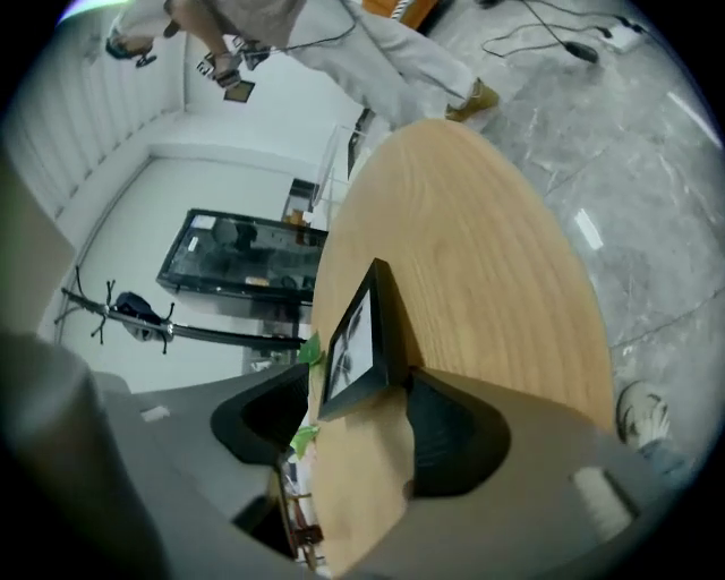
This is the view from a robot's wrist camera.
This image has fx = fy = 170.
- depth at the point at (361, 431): 15.8 cm.
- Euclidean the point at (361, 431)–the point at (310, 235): 78.4 cm.
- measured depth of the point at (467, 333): 8.2 cm.
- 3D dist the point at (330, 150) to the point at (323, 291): 130.0 cm.
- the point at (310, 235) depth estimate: 78.8 cm.
